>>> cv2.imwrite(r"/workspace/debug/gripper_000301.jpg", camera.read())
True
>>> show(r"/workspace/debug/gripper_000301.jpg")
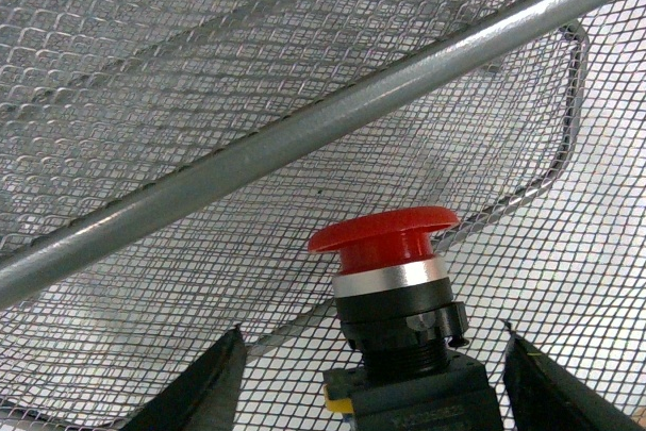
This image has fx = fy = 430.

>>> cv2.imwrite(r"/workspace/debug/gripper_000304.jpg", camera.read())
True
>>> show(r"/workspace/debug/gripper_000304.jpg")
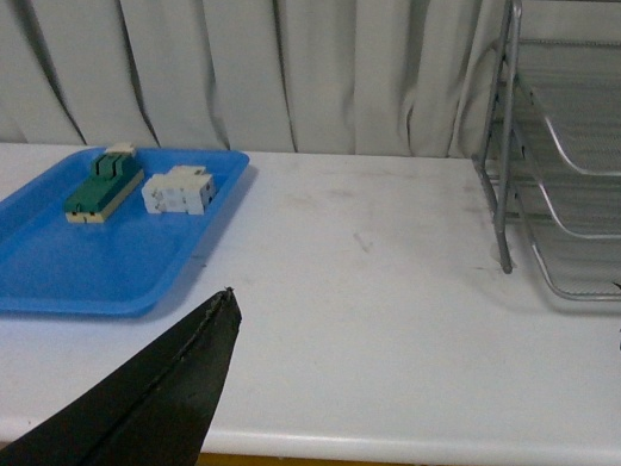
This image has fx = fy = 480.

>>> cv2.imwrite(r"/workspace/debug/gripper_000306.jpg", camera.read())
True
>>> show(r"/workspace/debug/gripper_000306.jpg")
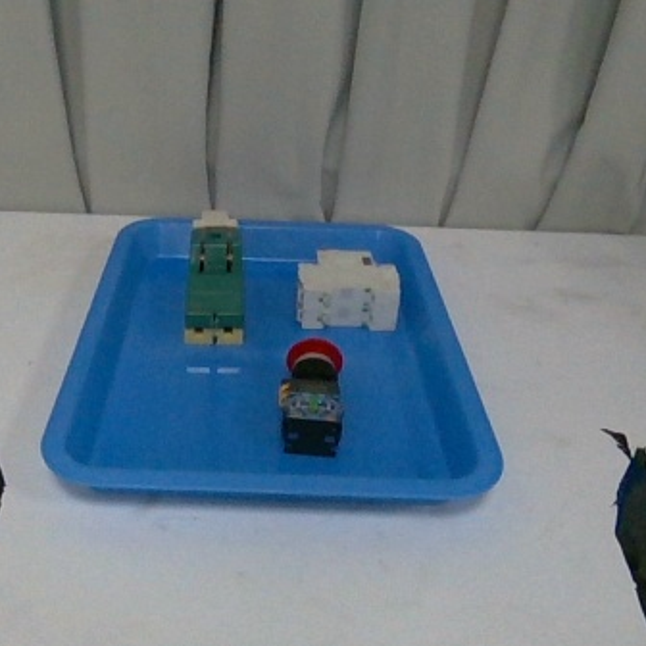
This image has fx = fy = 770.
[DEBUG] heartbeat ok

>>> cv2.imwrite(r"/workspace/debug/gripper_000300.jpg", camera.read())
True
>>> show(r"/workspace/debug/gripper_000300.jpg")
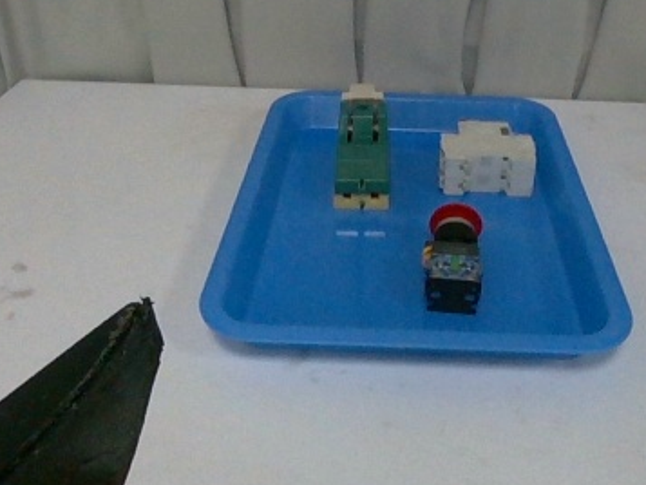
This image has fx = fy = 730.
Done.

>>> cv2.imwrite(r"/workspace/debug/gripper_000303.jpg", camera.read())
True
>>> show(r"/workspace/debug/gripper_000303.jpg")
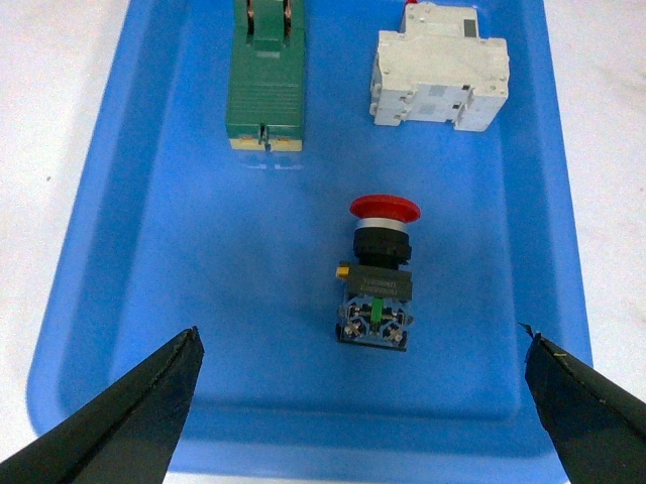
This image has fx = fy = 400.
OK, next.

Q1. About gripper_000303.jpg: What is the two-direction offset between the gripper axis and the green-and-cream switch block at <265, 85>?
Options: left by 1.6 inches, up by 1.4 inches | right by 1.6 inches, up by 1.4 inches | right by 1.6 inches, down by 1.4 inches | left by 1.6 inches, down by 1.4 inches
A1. left by 1.6 inches, up by 1.4 inches

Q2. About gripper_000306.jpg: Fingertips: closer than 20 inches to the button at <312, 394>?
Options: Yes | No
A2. Yes

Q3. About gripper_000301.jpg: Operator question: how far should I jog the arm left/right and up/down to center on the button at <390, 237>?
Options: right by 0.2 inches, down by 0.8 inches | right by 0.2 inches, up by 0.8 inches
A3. right by 0.2 inches, up by 0.8 inches

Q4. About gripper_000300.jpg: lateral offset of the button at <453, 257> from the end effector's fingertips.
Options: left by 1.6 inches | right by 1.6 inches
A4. right by 1.6 inches

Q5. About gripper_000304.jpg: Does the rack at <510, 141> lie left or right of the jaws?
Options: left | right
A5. right

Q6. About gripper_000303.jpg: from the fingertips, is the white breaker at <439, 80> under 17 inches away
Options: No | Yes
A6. Yes

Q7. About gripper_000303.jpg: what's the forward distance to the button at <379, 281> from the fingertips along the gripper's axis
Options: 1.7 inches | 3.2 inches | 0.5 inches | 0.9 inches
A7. 3.2 inches

